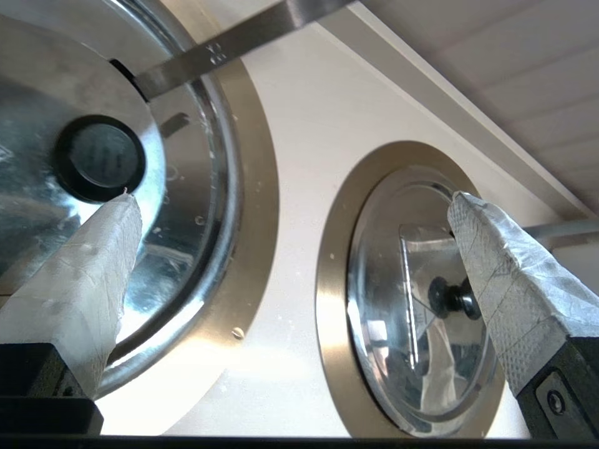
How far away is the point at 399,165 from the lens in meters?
0.399

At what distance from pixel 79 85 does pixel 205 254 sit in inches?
4.59

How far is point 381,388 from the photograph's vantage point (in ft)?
1.083

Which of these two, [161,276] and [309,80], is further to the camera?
[309,80]

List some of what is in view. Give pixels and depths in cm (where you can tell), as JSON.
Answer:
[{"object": "thin ladle handle", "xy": [235, 40]}, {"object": "black knob", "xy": [99, 158], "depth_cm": 20.4}]

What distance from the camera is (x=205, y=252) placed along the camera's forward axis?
0.801ft

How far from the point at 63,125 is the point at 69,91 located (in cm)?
2.0

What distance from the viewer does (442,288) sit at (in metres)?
0.403

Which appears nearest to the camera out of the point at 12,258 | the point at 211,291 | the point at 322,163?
the point at 12,258

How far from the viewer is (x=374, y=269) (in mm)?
347

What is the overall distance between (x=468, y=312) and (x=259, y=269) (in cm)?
25.4

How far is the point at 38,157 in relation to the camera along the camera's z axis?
0.190m

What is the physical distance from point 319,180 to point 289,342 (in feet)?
0.419

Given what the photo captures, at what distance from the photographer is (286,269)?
0.294 metres

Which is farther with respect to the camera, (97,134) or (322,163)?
(322,163)

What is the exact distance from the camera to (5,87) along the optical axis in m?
0.185

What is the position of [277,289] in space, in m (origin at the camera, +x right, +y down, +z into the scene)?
(-0.016, 0.046, 0.286)

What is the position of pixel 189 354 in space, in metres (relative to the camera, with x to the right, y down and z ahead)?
(-0.063, 0.075, 0.227)
